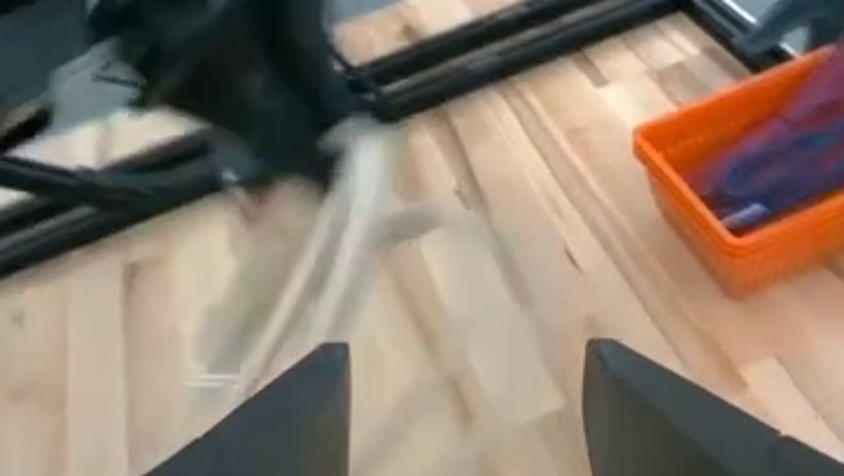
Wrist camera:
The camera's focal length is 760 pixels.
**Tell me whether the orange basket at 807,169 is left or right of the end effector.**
Right.

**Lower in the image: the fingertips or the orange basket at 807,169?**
The fingertips.

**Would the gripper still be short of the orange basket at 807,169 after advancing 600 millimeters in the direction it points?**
No.

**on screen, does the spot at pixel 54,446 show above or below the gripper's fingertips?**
Below.

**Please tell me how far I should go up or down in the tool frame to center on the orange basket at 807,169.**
Down 60 millimeters.

